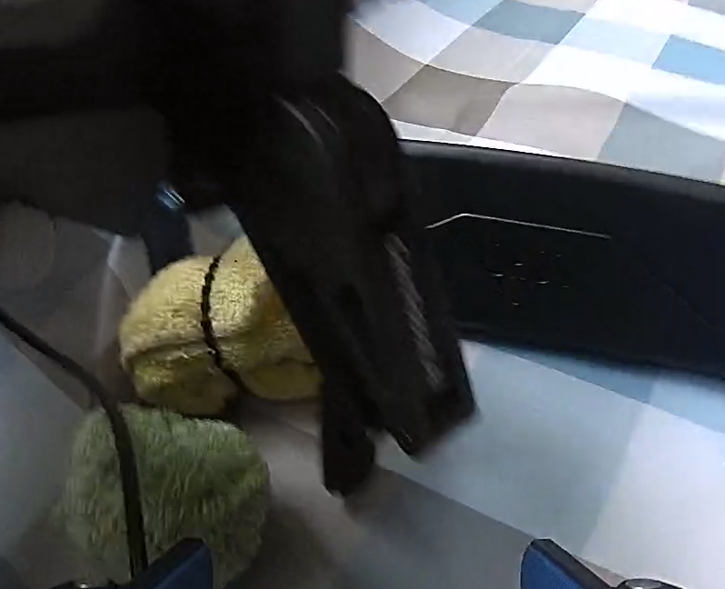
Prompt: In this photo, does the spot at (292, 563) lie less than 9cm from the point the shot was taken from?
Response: No.

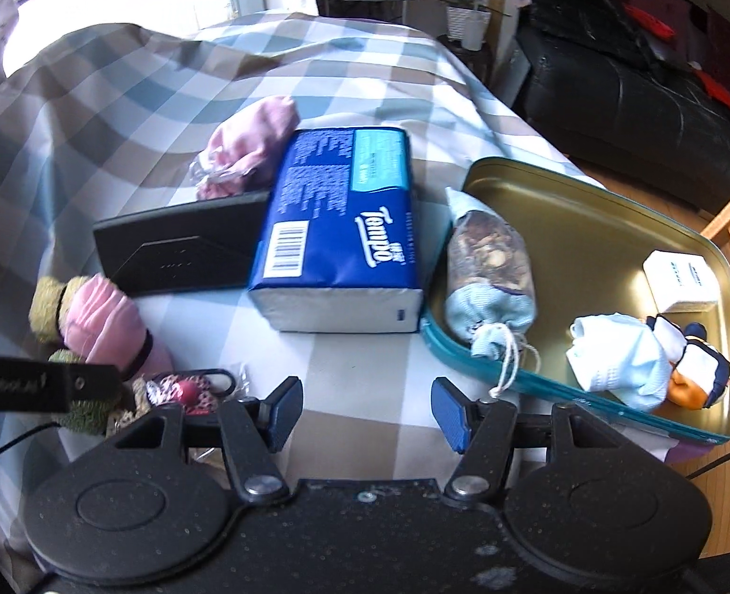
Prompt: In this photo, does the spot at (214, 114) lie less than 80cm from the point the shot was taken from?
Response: Yes.

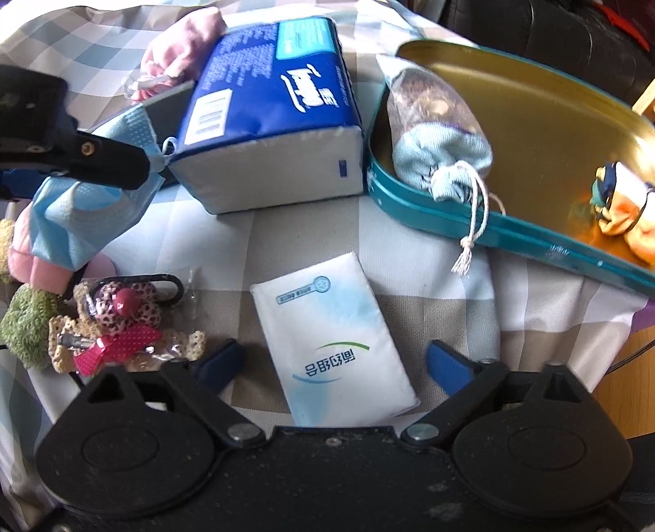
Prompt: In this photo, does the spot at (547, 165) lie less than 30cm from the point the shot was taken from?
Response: Yes.

